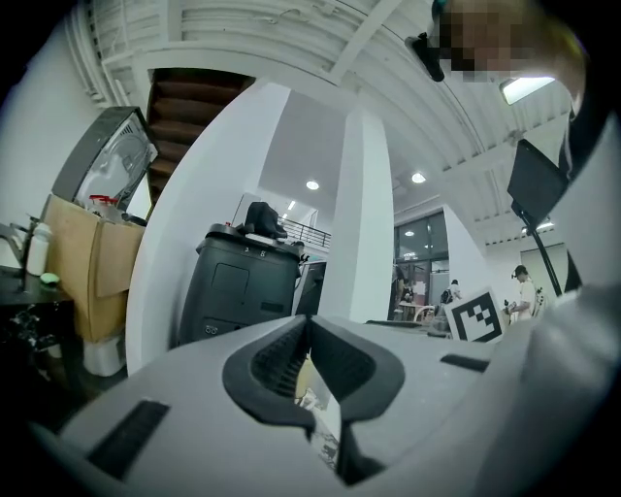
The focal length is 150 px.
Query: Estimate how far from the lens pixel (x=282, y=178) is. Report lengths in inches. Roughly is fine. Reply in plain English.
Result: From the viewpoint of this photo, pixel (x=282, y=178) is 224 in away.
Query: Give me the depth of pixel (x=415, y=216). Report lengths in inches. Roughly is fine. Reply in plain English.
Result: From the viewpoint of this photo, pixel (x=415, y=216) is 220 in away.
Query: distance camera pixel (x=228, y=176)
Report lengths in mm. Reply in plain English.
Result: The camera sees pixel (x=228, y=176) at a depth of 1056 mm.
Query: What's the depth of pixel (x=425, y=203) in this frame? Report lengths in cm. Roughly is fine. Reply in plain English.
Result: Along the camera's viewing axis, pixel (x=425, y=203) is 525 cm out.
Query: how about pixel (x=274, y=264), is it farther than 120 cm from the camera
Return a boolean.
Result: False
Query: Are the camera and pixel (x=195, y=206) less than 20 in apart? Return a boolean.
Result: False
